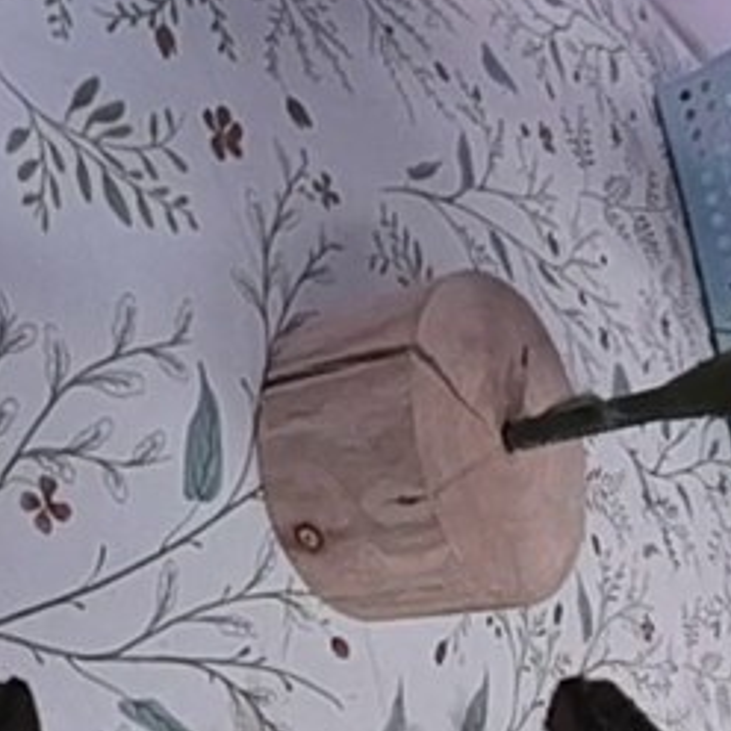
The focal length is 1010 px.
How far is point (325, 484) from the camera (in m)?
0.242
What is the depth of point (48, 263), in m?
0.225
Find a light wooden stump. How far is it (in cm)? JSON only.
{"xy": [408, 517], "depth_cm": 22.9}
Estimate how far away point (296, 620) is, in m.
0.248
